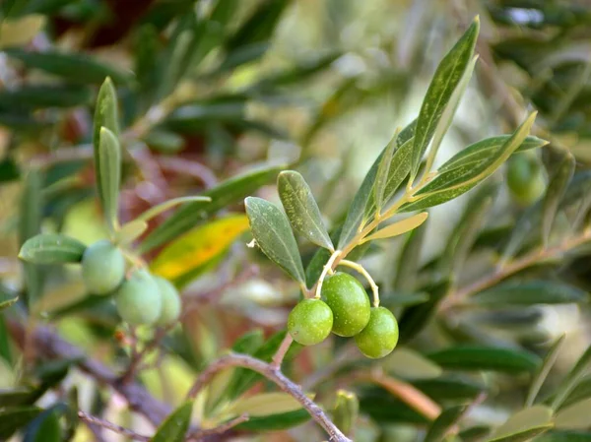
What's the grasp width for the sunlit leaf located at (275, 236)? 1.1cm
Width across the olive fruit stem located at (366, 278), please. 0.2cm
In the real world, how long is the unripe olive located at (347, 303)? 1.9cm
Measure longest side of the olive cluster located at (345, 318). 3.1cm
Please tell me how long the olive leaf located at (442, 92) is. 5.0cm
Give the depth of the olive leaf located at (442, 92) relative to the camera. 28.9cm
